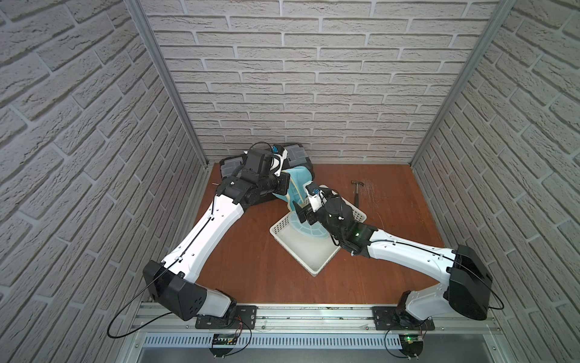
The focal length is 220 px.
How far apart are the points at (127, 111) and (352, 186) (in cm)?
96.0
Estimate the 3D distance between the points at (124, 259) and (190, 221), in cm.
33.2
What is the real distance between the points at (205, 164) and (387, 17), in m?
1.069
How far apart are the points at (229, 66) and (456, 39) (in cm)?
85.5
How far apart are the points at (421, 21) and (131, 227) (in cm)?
120.2
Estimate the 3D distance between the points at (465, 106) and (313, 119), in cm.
63.0
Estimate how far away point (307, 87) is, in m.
0.936
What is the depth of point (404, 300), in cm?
67.0
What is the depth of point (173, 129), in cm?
96.7
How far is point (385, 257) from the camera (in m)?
0.537
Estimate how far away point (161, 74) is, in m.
0.861
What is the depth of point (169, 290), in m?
0.388
